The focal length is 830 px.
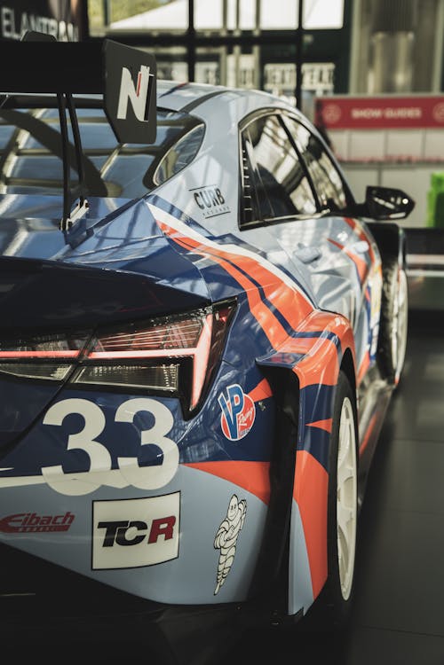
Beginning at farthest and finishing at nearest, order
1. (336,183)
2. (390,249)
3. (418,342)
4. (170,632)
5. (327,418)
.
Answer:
(418,342)
(390,249)
(336,183)
(327,418)
(170,632)

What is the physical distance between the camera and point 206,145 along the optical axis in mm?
2172

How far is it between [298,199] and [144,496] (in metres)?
1.55

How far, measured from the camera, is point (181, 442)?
1.49m

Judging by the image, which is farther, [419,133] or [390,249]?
[419,133]

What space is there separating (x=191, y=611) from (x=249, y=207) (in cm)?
111

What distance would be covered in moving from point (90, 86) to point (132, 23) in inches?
277

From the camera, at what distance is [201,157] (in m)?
2.12

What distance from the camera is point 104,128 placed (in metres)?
2.29

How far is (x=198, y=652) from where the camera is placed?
5.17ft

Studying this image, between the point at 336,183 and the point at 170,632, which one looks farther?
the point at 336,183

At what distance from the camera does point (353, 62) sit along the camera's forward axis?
7262mm

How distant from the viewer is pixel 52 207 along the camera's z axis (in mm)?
1809

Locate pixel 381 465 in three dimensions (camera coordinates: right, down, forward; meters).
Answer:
(0.69, 0.58, 3.59)

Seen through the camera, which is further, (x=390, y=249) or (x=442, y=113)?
(x=442, y=113)

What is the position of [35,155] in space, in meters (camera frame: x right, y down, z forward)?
(-0.50, -0.47, 2.22)

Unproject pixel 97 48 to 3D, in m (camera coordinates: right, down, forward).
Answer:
(-0.23, -0.53, 1.55)

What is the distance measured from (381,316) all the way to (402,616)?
1.85 meters

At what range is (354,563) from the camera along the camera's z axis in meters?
2.54

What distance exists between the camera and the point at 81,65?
5.09 feet

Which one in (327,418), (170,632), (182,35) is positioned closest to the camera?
(170,632)

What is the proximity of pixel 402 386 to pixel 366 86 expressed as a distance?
11.1ft

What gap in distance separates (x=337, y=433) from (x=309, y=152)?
1.42m
